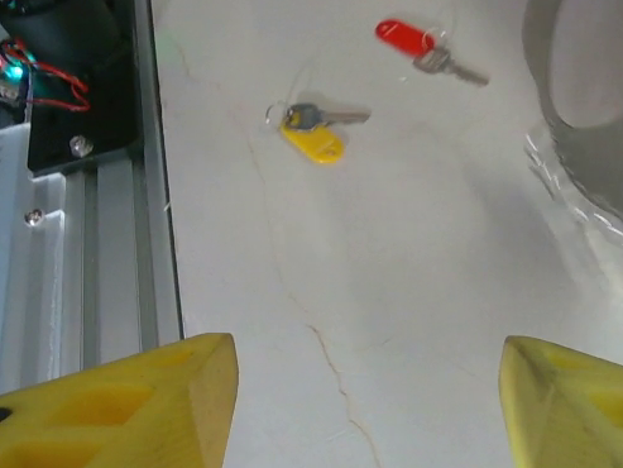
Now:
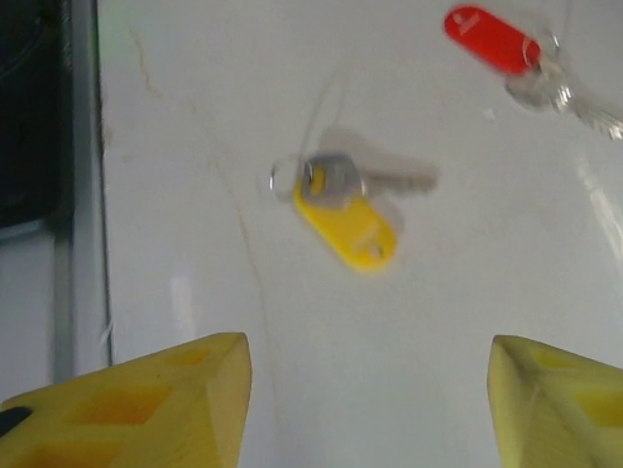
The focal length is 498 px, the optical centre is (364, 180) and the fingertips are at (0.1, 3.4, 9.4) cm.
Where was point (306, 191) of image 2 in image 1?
[288, 124]
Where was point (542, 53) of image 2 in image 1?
[434, 41]
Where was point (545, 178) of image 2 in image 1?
[436, 111]
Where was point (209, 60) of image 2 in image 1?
[226, 58]
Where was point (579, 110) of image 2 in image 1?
[458, 73]
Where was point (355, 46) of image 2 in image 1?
[319, 45]
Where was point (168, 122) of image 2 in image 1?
[202, 93]
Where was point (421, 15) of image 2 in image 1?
[361, 27]
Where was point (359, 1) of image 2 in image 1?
[322, 21]
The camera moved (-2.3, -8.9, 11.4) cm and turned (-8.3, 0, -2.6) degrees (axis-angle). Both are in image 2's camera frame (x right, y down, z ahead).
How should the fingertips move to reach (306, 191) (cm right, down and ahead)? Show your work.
Match in image 1: (288, 124)
Lens distortion: small
Without the rotation = (288, 124) rotated by (8.3, 0, 2.6) degrees = (290, 46)
Disparity in y = 46 - 191 = -145 px
Pixels from centre = 46 - 180 = -134 px
Depth = (focal length × move down - pixels from centre × move ahead) / disparity = (498 × (-8.9) - (-134) × 11.4) / (-145) = (-4432.2 - (-1527.6)) / (-145) = -2904.6 / (-145) = 20.0 cm
Right of the camera = (x - centre x) × depth / focal length = (306 - 364) × 20.0 / 498 = -2.3 cm
Down from the camera = (y - centre y) × depth / focal length = (191 - 180) × 20.0 / 498 = 0.4 cm
From the fingertips = (right, down, depth) - fingertips = (-2.3, 0.4, 20.0) - (0.1, 3.4, 9.4) = (-2.4, -3.0, 10.6) cm
Between the fingers? no
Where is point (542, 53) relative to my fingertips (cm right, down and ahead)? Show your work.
Match in image 1: (434, 41)
Lens distortion: small
Without the rotation = (434, 41) rotated by (8.3, 0, 2.6) degrees = (446, -37)
Disparity in x = 446 - 542 = -96 px
Pixels from centre = 446 - 364 = 82 px
Depth = (focal length × move right - pixels from centre × move ahead) / disparity = (498 × (-2.3) - 82 × 11.4) / (-96) = (-1145.4 - 934.8) / (-96) = -2080.2 / (-96) = 21.7 cm
Right of the camera = (x - centre x) × depth / focal length = (542 - 364) × 21.7 / 498 = 7.8 cm
Down from the camera = (y - centre y) × depth / focal length = (53 - 180) × 21.7 / 498 = -5.5 cm
From the fingertips = (right, down, depth) - fingertips = (7.8, -5.5, 21.7) - (0.1, 3.4, 9.4) = (7.7, -8.9, 12.3) cm
Between the fingers? no
